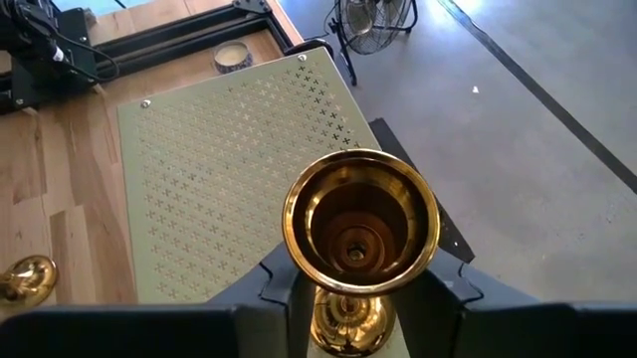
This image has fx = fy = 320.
As far as I can tell, pixel column 391, row 220 is 8.9 cm from the camera.
As far as I can tell, pixel column 80, row 251 is 41.5 cm from the camera.
As far as I can tell, pixel column 54, row 215 is 43.8 cm from the camera.
As far as I can tell, pixel column 336, row 309 is 22.0 cm from the camera.
